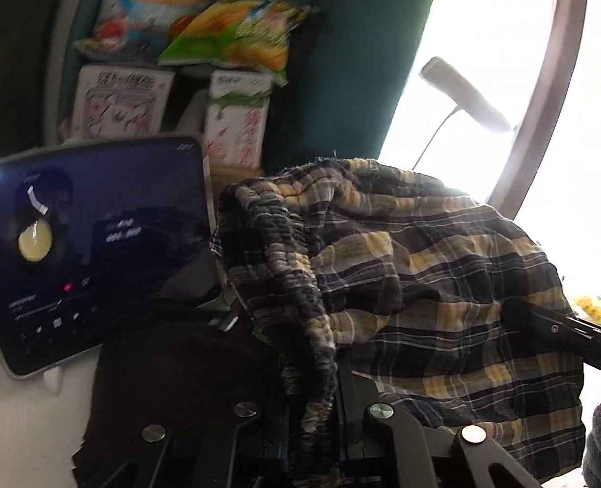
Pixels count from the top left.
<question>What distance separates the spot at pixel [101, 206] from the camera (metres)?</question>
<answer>0.214</answer>
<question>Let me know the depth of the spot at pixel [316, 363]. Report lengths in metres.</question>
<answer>0.085</answer>
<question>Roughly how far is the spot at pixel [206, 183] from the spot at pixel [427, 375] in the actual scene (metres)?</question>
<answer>0.262</answer>
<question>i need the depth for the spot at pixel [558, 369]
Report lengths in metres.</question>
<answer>0.135</answer>
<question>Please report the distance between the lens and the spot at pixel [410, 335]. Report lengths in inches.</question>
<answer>5.4</answer>
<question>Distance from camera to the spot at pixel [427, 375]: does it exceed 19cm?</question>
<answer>nope</answer>
